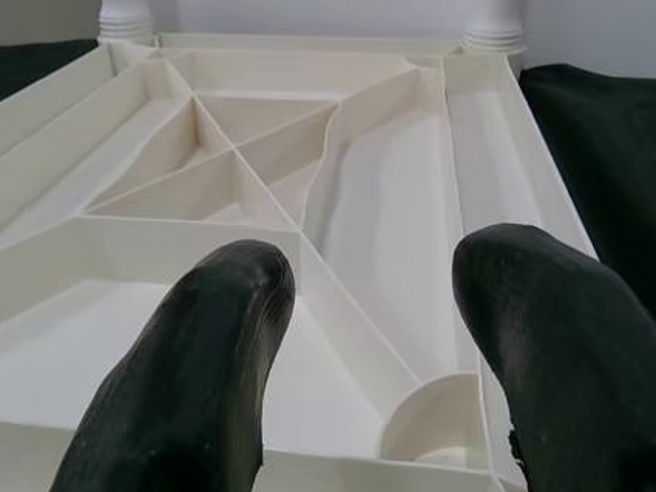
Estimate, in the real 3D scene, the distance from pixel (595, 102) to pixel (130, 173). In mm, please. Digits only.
375
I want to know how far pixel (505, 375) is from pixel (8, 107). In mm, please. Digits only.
363
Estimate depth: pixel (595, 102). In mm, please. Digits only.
497
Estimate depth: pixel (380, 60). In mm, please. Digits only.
486
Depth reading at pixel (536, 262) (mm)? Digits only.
81
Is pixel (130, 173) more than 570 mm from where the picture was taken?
No
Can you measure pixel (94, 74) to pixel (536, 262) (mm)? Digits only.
480
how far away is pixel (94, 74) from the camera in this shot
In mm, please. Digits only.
487
